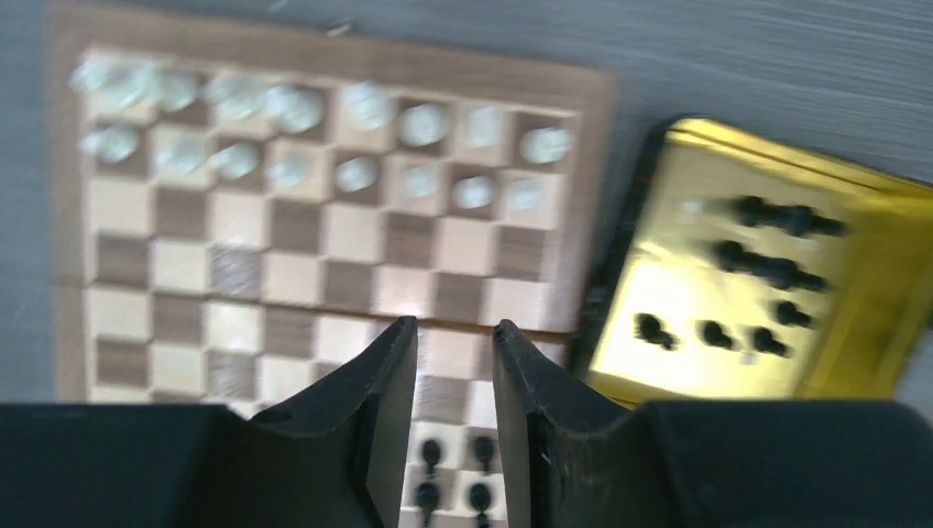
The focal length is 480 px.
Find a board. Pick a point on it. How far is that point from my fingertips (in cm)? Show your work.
Where the fingertips would meet: pixel (451, 327), depth ≈ 14.9 cm
Board: pixel (331, 61), depth ≈ 24.2 cm
Forward = object depth - fingertip depth = 24.2 - 14.9 = 9.3 cm
Right of the fingertips ≈ -6.3 cm
Down from the fingertips ≈ -12.5 cm
Straight-line distance = sqrt(forward^2 + right^2 + down^2) = sqrt(9.3^2 + (-6.3)^2 + (-12.5)^2) = 16.8 cm
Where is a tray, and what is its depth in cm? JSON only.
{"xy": [881, 319], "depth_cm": 27.5}
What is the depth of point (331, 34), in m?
0.243
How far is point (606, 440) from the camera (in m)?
0.042
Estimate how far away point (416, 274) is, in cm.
26.3
